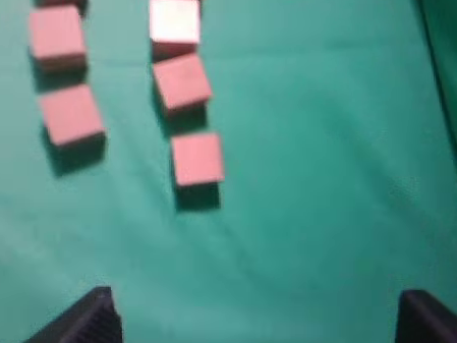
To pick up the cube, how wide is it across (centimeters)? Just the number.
3.3

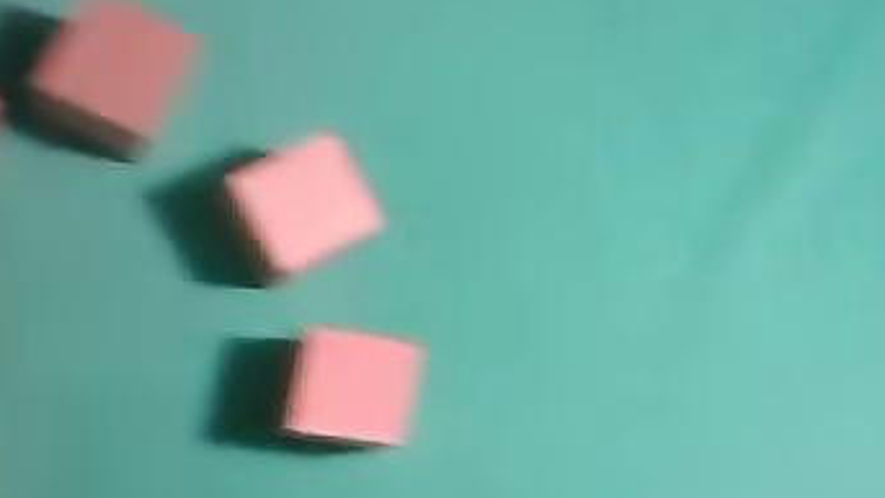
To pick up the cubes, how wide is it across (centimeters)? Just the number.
3.7

